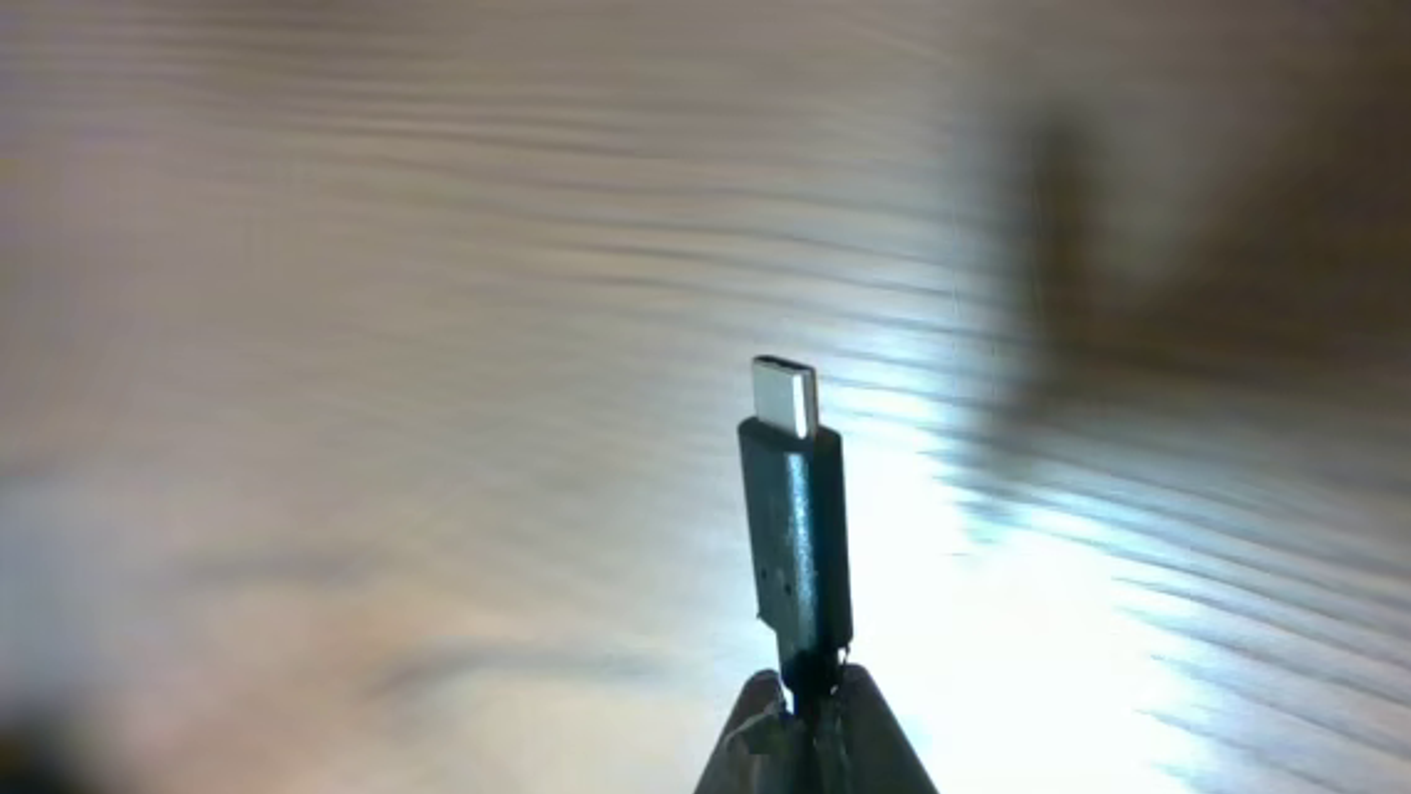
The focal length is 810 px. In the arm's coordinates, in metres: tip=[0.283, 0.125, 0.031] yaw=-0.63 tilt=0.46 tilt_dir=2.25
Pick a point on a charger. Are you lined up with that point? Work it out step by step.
Charger: pixel (794, 507)
Where the gripper would land: (910, 573)
Gap right in the image ≈ 0.001 m
Gap up in the image ≈ 0.029 m
Image right, in the arm's axes = (cos(yaw), sin(yaw)) = (cos(-0.63), sin(-0.63)) = (0.808, -0.589)
Image up, in the arm's axes = (-sin(yaw), cos(yaw)) = (0.589, 0.808)
Move = gap right × image right + gap up × image up = 0.001 × (0.808, -0.589) + 0.029 × (0.589, 0.808) = (0.018, 0.023) m
Target = tip + move = (0.283, 0.125) + (0.018, 0.023) = (0.301, 0.148) m
Length of the move = √(0.018² + 0.023²) = 0.029 m
Lined up (within 0.02 m)? 0.029 ≥ 0.02, so no
